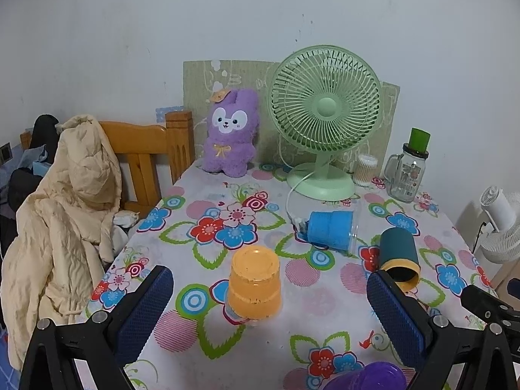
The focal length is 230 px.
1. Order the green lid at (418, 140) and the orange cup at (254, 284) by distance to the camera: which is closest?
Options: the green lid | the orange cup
the orange cup
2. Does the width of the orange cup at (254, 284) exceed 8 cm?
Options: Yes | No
No
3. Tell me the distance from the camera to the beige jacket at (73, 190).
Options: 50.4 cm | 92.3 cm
50.4 cm
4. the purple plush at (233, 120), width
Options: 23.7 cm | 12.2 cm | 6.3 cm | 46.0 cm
12.2 cm
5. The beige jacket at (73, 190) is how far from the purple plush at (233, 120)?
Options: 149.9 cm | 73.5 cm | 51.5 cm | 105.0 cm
51.5 cm
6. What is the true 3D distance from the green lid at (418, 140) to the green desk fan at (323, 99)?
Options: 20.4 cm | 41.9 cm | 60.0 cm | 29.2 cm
29.2 cm
